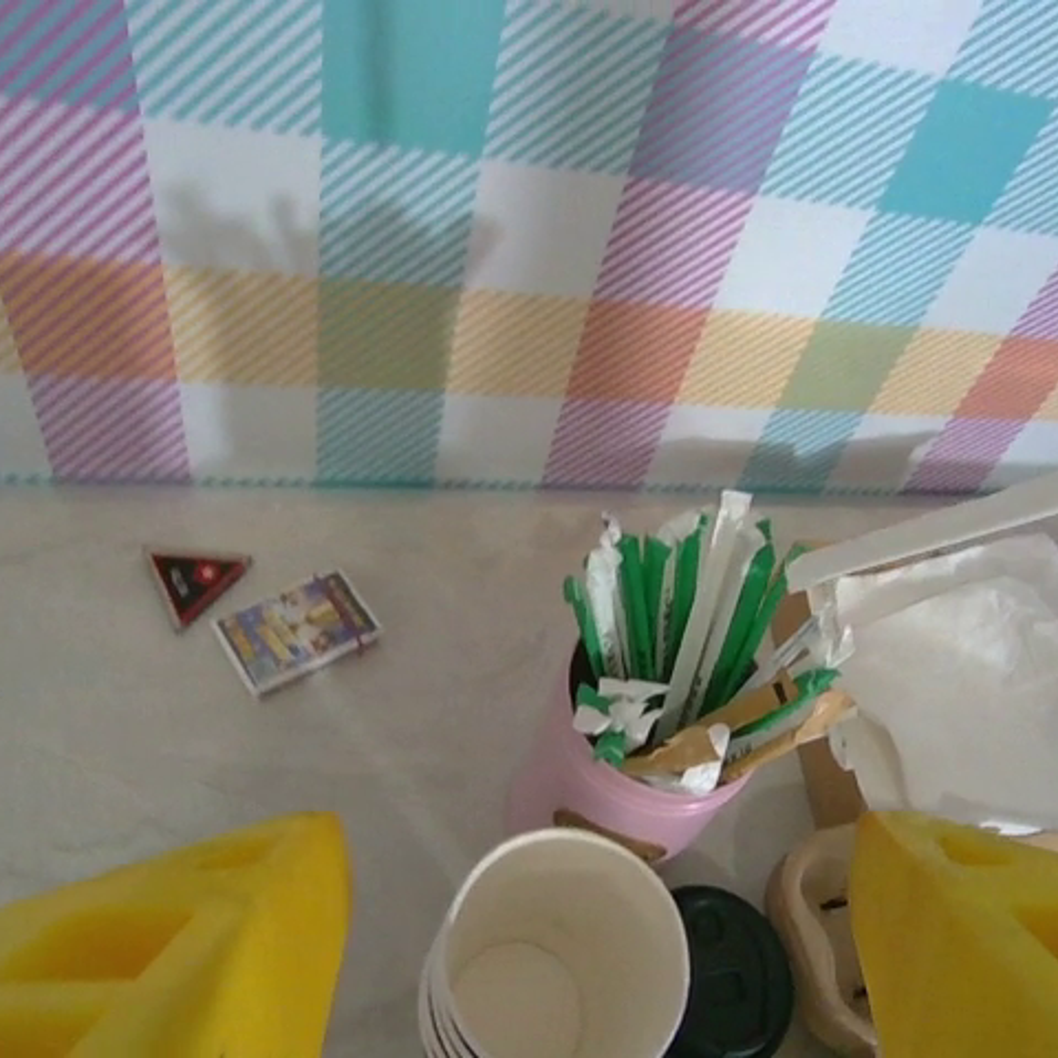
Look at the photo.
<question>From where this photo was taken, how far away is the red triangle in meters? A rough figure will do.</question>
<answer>0.55</answer>
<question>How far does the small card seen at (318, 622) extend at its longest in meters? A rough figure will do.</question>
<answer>0.09</answer>
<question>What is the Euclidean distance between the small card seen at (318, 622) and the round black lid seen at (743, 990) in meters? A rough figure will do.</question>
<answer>0.32</answer>
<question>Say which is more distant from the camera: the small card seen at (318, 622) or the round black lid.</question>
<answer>small card</answer>
